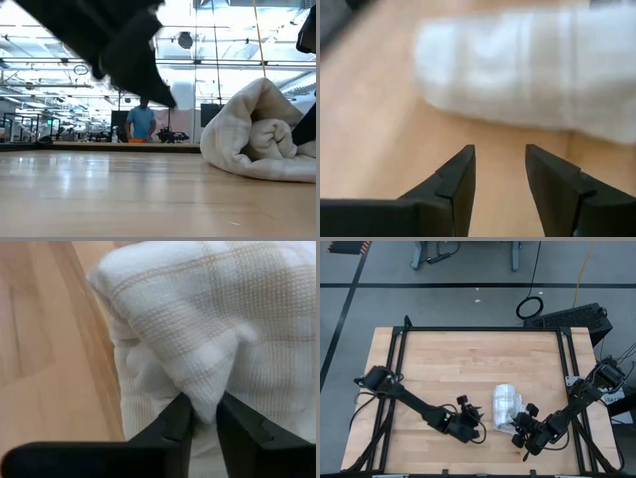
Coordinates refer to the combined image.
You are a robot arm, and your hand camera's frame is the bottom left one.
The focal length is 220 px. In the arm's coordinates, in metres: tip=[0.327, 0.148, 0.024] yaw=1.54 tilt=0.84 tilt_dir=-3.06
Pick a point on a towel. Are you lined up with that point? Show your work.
Towel: at (200, 387)
Spot straight below the gripper: (205, 397)
Gap right in the image ≈ -0.001 m
Gap up in the image ≈ -0.002 m
Image right, in the arm's axes = (cos(yaw), sin(yaw)) = (cos(1.54), sin(1.54)) = (0.031, 1.000)
Image up, in the arm's axes = (-sin(yaw), cos(yaw)) = (-1.000, 0.031)
Move = gap right × image right + gap up × image up = -0.001 × (0.031, 1.000) + (-0.002) × (-1.000, 0.031) = (0.002, -0.001) m
Goal = tip + move = (0.327, 0.148) + (0.002, -0.001) = (0.329, 0.147) m
Distance to move = √(0.002² + (-0.001)²) = 0.002 m
Lined up (within 0.02 m)? 0.002 < 0.02, so yes
